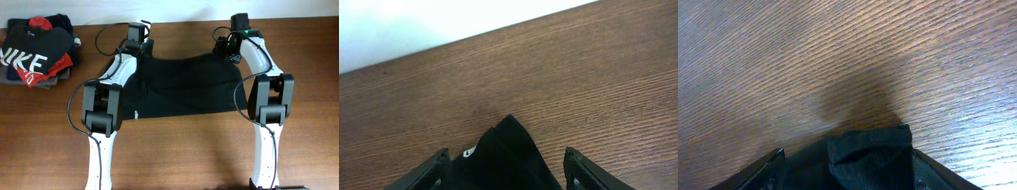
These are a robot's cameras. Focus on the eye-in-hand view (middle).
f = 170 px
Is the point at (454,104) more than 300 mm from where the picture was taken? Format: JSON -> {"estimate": false}
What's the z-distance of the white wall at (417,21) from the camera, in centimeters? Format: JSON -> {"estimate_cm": 15}
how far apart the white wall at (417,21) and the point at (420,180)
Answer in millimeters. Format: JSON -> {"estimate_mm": 138}
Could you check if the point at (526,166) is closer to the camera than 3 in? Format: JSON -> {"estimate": false}
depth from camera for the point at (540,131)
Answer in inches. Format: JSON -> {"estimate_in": 5}
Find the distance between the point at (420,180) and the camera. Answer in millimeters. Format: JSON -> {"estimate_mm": 64}
